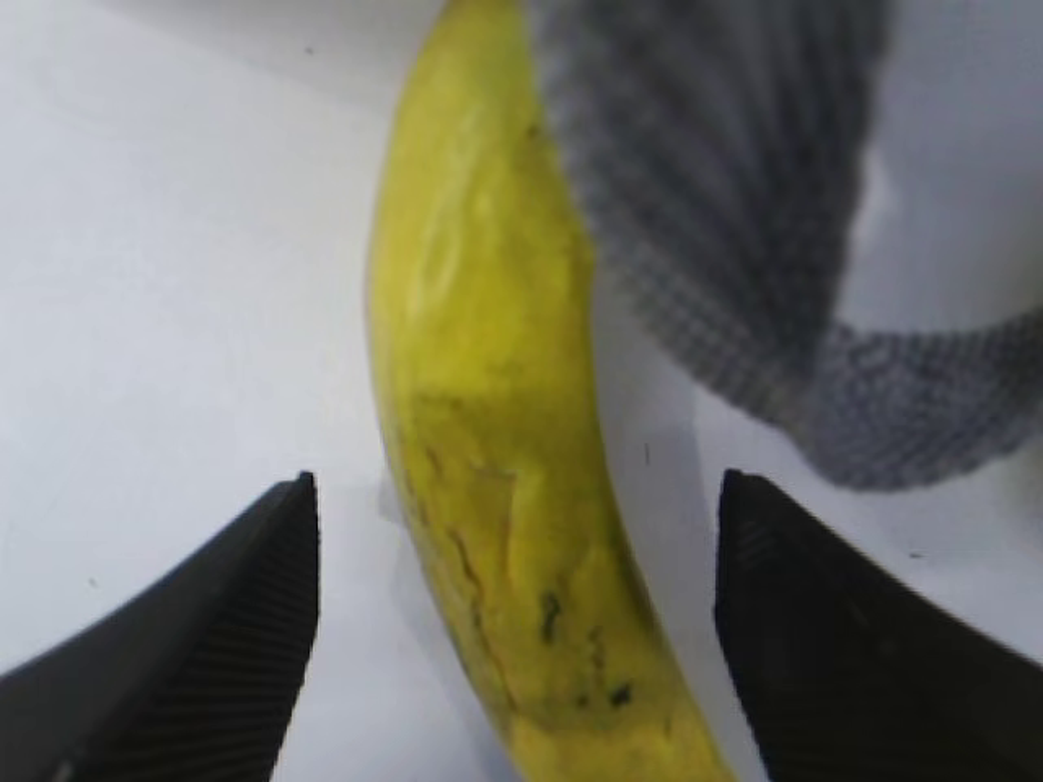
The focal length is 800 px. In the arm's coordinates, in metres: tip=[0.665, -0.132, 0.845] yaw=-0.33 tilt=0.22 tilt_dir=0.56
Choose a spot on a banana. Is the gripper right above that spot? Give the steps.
Banana: at (488, 439)
Going straight down, the gripper lands at: (517, 529)
Offset right in the image ~ -0.004 m
Offset up in the image ~ 0.015 m
Image right, in the arm's axes = (cos(yaw), sin(yaw)) = (cos(-0.33), sin(-0.33)) = (0.946, -0.324)
Image up, in the arm's axes = (-sin(yaw), cos(yaw)) = (0.324, 0.946)
Move = offset right * image right + offset up * image up = -0.004 * (0.946, -0.324) + 0.015 * (0.324, 0.946) = (0.001, 0.015) m
Goal = tip + move = (0.665, -0.132) + (0.001, 0.015) = (0.666, -0.117) m
Length of the move = sqrt(0.001**2 + 0.015**2) = 0.015 m
Lined up (within 0.02 m)? 0.015 < 0.02, so yes
